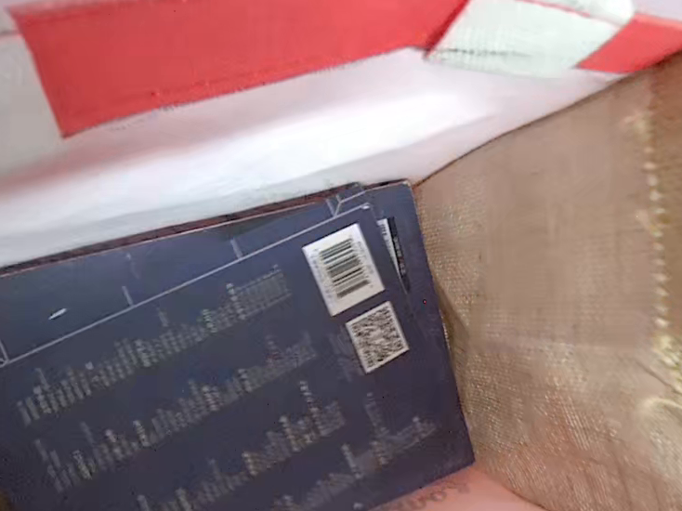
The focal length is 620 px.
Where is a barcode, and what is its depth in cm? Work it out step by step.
Position in the image: (337, 256)
Endpoints: (330, 235), (358, 303)
Size in the image = √((358 - 330)² + (303 - 235)²) = 74 px
True size ≈ 3.4 cm
Depth = focal length · true size / size in the image = 620 · 3.4 / 74 = 28.5 cm
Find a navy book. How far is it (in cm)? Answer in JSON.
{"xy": [207, 385], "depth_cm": 28.6}
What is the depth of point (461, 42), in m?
0.155
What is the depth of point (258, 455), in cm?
29.3
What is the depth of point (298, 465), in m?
0.301
